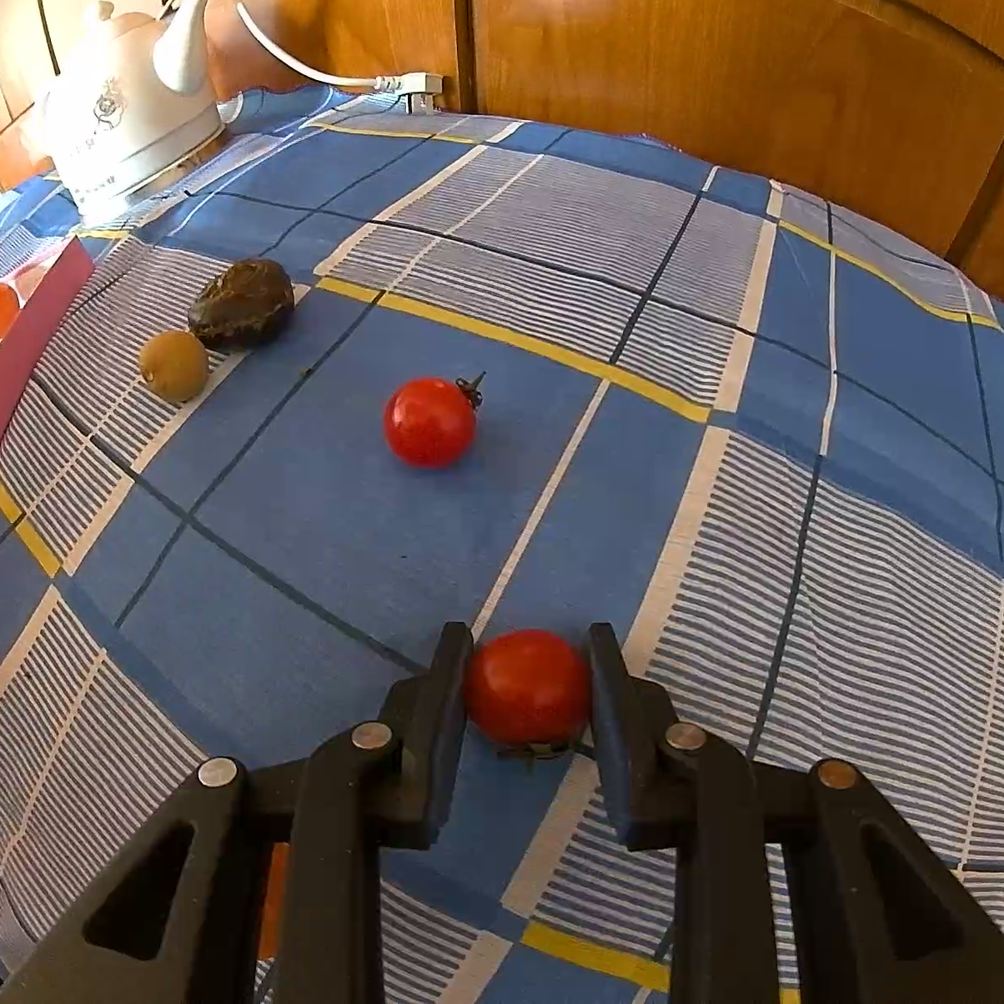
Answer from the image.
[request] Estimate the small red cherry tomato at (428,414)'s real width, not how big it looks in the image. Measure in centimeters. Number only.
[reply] 2.5
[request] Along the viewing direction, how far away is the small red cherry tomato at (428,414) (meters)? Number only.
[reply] 0.134
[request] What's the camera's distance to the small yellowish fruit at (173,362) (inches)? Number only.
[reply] 5.7
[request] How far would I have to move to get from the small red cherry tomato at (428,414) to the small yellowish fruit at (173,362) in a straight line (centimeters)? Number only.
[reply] 10.1
